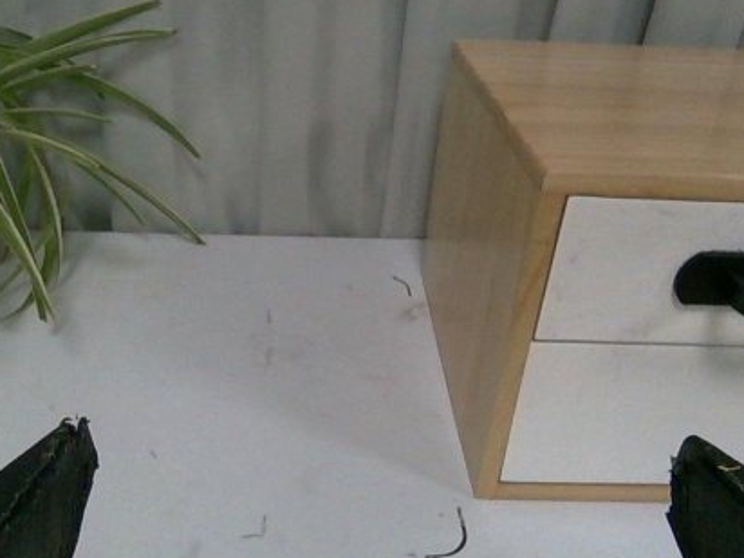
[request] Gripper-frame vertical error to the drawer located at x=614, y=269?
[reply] Down by 9.8 centimetres
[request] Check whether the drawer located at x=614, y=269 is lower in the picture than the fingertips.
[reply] No
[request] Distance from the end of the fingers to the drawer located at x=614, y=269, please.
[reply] Approximately 27.8 centimetres
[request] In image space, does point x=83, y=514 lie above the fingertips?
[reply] No
